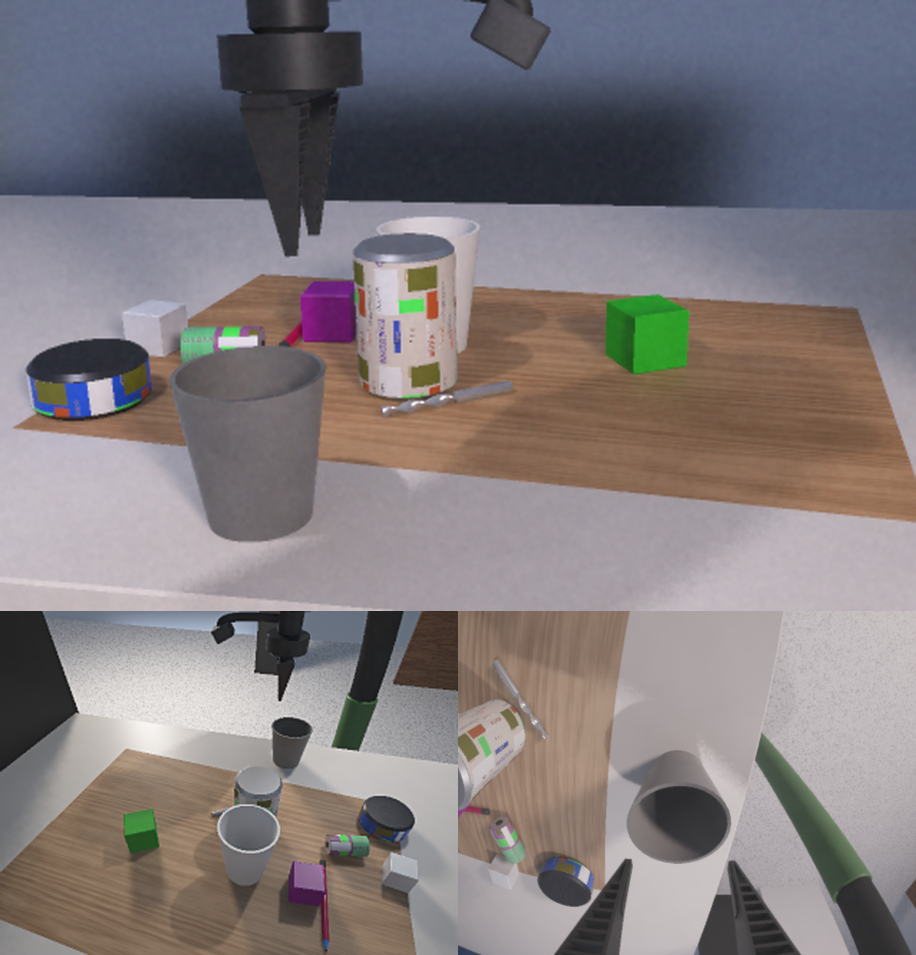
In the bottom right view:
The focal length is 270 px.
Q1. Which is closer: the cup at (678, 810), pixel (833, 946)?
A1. The cup at (678, 810).

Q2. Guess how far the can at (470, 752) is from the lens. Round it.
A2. About 16 centimetres.

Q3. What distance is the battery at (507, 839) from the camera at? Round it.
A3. About 29 centimetres.

